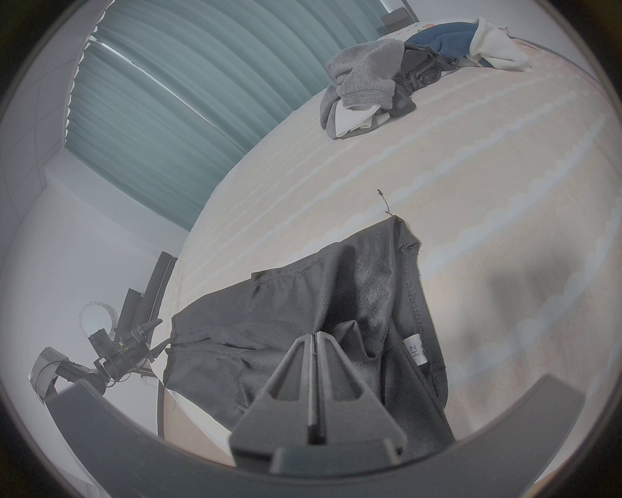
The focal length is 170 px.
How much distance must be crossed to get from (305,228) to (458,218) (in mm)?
172

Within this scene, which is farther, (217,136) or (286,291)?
(217,136)

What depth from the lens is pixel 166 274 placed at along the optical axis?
70.36 inches

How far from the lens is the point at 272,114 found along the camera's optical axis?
115.1 cm

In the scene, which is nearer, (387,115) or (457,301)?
(457,301)

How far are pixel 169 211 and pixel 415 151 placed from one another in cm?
277.9

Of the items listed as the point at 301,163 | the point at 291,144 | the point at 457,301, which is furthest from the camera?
the point at 291,144

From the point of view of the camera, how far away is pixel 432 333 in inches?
3.42

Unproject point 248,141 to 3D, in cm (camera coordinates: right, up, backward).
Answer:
(-57.1, 98.8, -132.7)

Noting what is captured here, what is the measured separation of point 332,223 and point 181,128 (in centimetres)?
187.5

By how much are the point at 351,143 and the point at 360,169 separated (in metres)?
0.090

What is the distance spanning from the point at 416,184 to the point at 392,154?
0.070 meters

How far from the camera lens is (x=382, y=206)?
0.536ft

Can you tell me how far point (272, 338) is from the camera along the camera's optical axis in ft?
0.495

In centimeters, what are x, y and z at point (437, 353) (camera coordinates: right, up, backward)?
(7.9, -6.5, -7.8)

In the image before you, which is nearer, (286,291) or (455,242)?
(455,242)

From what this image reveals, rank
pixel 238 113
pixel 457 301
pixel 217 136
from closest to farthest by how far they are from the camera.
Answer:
pixel 457 301
pixel 238 113
pixel 217 136

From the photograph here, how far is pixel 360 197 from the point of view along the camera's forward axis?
0.188 m

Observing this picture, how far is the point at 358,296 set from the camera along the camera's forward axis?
120mm

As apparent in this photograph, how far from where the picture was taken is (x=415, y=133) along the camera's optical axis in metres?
0.176

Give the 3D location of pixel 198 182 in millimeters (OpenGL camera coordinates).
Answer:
(-1277, 761, -1617)

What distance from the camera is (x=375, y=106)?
198mm

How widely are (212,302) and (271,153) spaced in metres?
0.579
